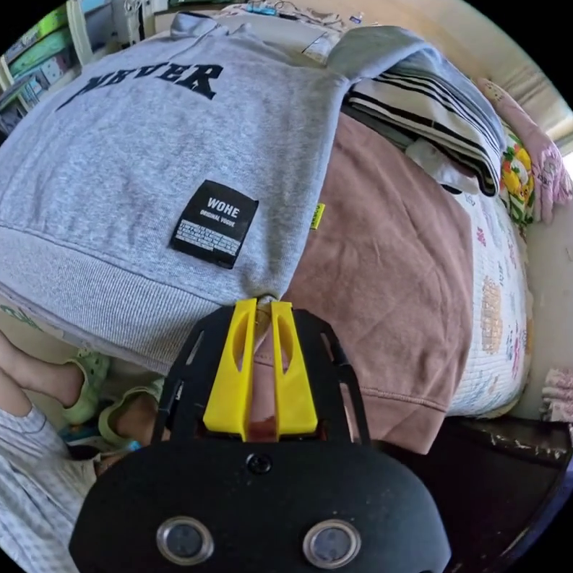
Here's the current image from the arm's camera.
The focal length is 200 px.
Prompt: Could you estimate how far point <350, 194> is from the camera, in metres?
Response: About 0.281 m.

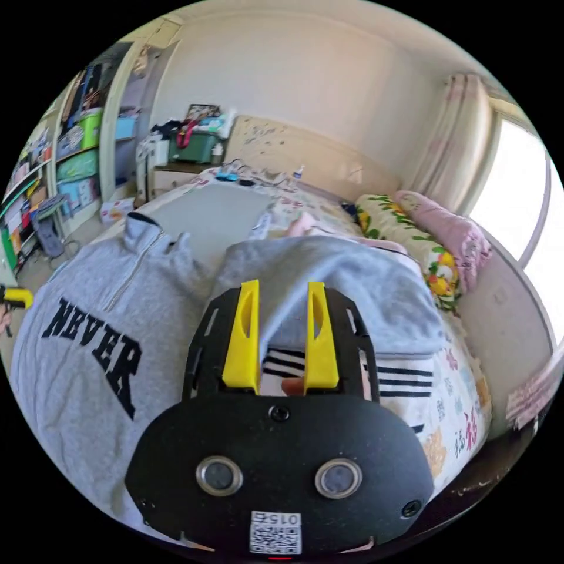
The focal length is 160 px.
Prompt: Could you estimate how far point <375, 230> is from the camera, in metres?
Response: About 1.230 m.

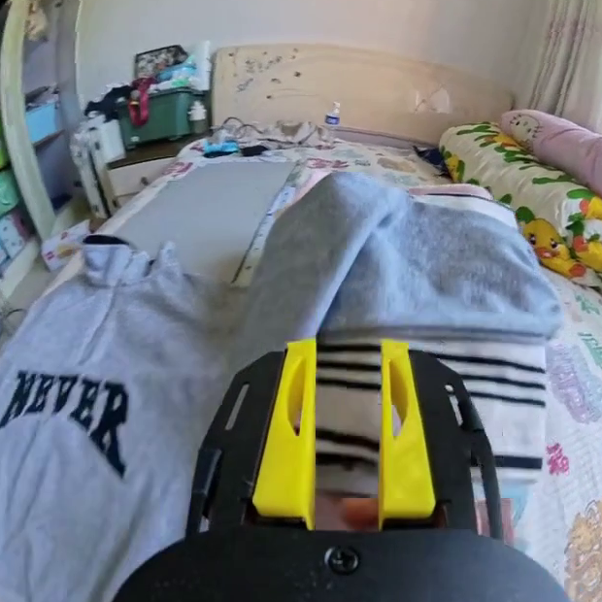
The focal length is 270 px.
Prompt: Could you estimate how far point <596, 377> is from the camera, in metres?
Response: About 0.435 m.

